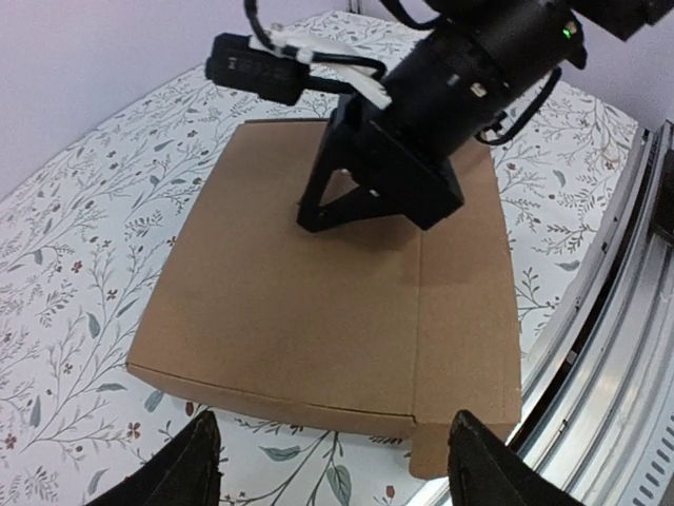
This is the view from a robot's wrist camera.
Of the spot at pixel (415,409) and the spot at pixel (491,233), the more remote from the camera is the spot at pixel (491,233).
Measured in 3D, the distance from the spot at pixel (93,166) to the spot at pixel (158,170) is 14.9 cm.
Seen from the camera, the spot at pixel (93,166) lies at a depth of 45.3 cm.
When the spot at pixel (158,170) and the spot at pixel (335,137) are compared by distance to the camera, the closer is the spot at pixel (335,137).
